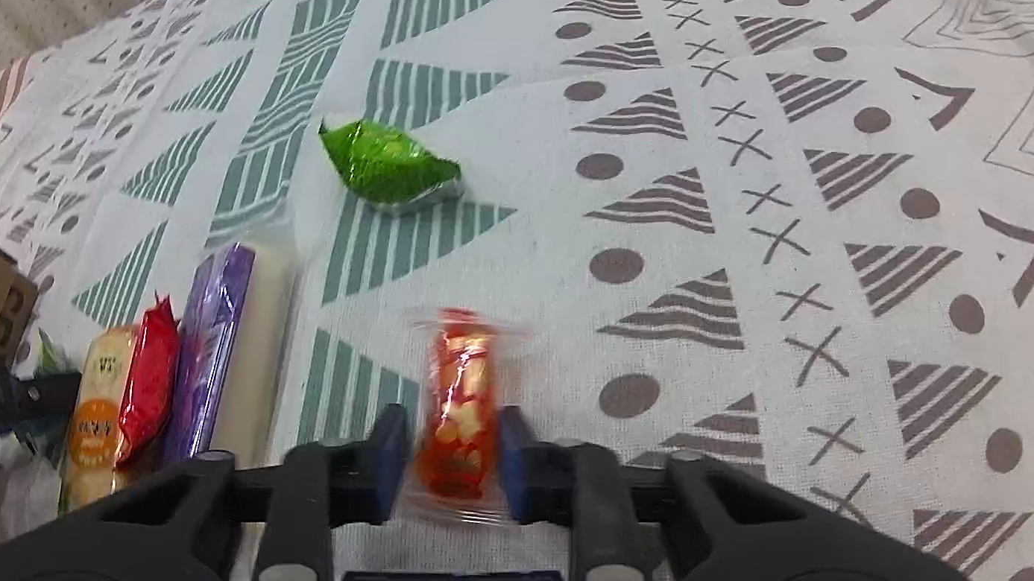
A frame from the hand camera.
If the picture were flipped upside down, would the green snack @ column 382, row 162 be above the purple packet @ column 224, row 276? -> no
For an observer opposite the camera and looking at it, does the purple packet @ column 224, row 276 appear to the right of the green snack? -> yes
From the camera's view, to catch the purple packet @ column 224, row 276 before it topples sideways into the green snack, put the support on its left or right side? -> right
